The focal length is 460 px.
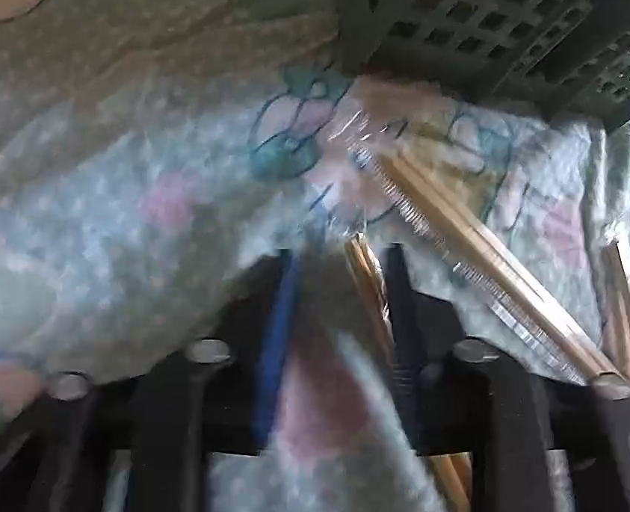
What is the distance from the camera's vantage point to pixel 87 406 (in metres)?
0.070

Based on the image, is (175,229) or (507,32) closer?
(175,229)

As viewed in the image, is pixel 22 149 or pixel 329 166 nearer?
pixel 22 149

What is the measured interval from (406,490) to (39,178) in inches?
5.13

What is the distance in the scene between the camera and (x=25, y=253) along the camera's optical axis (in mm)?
96

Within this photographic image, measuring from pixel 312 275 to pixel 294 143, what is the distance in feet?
0.130

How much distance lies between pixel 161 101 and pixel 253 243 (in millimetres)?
48

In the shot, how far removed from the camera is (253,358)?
8.3 cm

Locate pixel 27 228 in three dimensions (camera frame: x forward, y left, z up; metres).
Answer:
(0.098, 0.070, 0.003)

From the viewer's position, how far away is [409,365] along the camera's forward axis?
3.31 inches

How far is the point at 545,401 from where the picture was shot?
68 mm

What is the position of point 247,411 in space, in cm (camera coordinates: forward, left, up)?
(7.5, 1.1, -2.7)

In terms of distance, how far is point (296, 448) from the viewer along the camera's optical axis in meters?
0.113

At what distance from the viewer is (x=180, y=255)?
0.114 meters

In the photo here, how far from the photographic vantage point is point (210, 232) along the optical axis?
0.118 meters

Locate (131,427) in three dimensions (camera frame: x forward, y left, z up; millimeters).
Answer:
(72, 31, -31)

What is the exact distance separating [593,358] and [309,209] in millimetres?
130

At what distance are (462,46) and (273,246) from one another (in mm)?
96

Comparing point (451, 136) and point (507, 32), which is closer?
point (507, 32)

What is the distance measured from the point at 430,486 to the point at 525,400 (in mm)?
73

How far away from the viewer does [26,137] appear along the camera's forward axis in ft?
0.336
